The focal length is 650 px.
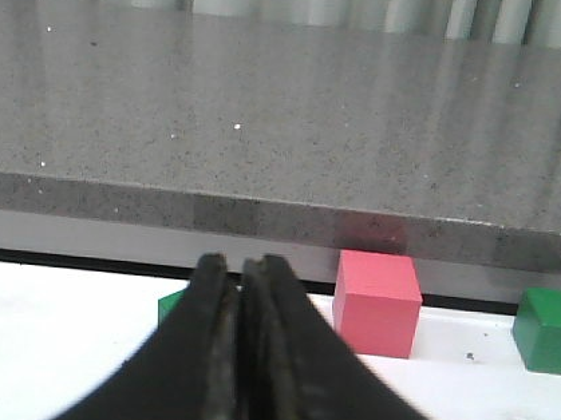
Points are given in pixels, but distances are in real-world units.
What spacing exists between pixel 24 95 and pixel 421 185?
434mm

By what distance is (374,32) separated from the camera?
1102 millimetres

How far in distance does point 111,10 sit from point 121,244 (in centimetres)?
61.5

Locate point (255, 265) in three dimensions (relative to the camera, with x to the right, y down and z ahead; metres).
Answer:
(-0.005, 0.010, 0.120)

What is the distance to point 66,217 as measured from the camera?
58.4cm

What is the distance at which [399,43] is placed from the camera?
3.464 feet

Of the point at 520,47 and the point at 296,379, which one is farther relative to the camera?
the point at 520,47

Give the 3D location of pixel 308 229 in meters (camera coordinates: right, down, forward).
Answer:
(0.024, 0.017, 0.578)

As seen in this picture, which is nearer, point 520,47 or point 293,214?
point 293,214

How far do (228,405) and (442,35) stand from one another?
1.15 m

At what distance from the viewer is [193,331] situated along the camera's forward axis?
9.1 cm

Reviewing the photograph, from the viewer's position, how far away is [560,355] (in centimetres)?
54.7

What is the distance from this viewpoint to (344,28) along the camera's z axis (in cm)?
111.3

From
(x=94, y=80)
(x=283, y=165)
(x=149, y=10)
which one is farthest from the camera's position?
(x=149, y=10)

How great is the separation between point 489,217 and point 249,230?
0.678 ft

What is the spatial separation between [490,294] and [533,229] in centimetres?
7.5

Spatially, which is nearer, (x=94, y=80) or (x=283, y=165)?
(x=283, y=165)

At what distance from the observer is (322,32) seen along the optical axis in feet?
3.51

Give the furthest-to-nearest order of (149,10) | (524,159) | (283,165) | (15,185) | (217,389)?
(149,10), (524,159), (283,165), (15,185), (217,389)

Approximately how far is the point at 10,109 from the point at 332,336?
662 mm

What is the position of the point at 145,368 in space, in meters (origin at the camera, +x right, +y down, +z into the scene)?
(-0.016, 0.019, 0.080)

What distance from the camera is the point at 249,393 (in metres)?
0.11

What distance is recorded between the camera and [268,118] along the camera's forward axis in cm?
72.1
